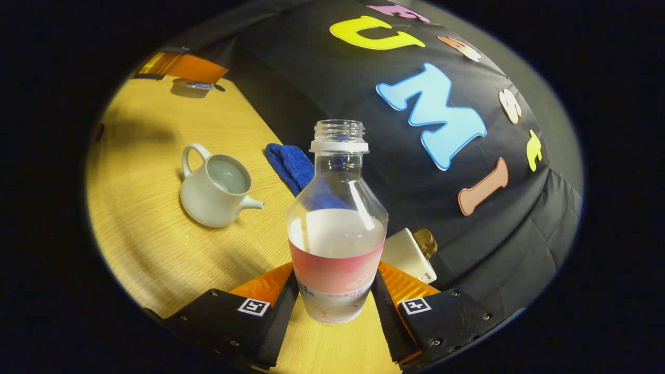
[request] What's the straight distance from point <203, 269> over to point <399, 213> (centimeters)? Return JSON.
[reply] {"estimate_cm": 52.3}
[request] How far is point <200, 198> from me, looking through this camera (centimeters)? Return JSON.
[reply] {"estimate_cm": 13.9}
[request] Which lies at the greater depth: point <433, 219> or point <328, 263>? Return JSON.
[reply] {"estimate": "point <433, 219>"}
[request] please estimate depth for point <264, 270>
In centimeters, please. Return JSON.
[reply] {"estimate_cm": 19.4}
[request] Camera-to-point <399, 213> range (centimeters)? Return JSON.
[reply] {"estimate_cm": 50.4}
[request] Given 40 centimeters, is point <245, 256> nearer the camera than that? Return JSON.
[reply] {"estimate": true}
